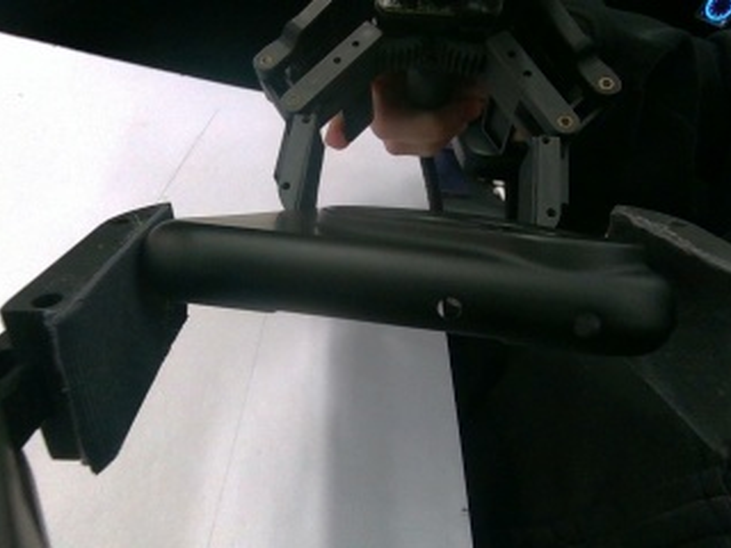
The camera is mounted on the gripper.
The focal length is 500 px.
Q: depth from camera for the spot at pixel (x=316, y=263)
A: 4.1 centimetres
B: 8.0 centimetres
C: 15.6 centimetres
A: B
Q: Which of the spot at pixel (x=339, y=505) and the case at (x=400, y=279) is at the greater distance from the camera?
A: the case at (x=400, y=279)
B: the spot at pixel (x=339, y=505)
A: B
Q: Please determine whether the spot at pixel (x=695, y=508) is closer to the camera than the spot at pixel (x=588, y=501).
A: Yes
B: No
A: A
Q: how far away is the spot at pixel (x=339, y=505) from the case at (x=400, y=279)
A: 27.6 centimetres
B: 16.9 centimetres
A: B
